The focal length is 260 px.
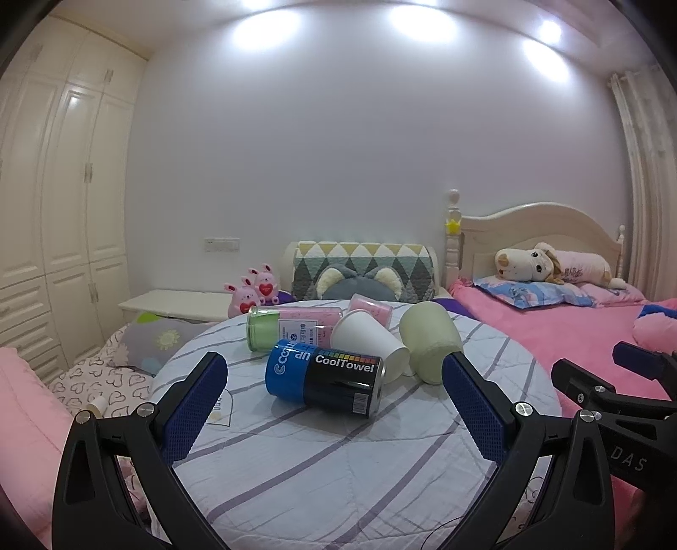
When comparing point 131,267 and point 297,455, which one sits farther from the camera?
point 131,267

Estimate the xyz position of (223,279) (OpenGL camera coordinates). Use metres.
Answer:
(-0.663, -0.010, -1.495)

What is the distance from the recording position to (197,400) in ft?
0.259

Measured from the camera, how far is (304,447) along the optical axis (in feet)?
0.616

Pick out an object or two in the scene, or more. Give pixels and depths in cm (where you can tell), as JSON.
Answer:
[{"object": "white paper cup", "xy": [372, 340], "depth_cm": 29.6}, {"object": "pink canister", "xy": [370, 306]}, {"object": "round quilted table", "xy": [330, 456], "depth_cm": 17.8}, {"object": "pale green cup", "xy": [430, 336], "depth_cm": 28.6}]

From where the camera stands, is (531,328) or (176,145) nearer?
(531,328)

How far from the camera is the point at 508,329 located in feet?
2.424

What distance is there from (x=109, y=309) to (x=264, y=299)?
4.619 feet

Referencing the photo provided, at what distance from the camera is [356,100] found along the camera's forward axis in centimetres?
117.8

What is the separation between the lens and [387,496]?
0.135 m

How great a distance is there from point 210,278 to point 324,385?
149.2 cm

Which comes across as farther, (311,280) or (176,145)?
(176,145)

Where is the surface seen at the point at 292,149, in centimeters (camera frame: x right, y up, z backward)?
(-21.6, 69.3, -127.8)

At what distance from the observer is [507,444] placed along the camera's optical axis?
53mm

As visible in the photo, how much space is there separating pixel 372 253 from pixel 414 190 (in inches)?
16.32

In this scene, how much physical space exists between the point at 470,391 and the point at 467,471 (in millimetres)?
142

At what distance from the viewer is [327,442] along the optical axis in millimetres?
194

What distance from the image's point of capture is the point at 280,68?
116.2 centimetres
